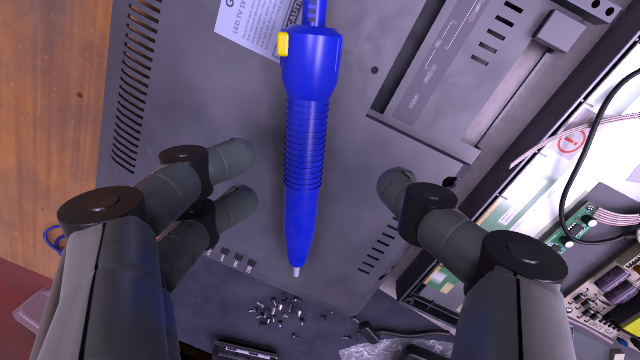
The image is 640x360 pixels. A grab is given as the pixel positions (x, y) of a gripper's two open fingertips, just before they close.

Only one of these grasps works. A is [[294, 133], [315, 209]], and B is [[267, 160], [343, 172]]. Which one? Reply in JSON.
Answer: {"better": "B", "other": "too_narrow"}

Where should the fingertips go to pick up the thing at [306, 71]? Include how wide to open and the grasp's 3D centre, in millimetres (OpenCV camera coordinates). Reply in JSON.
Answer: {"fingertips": [[272, 161], [340, 167]], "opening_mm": 49, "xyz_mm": [-10, -11, 203]}

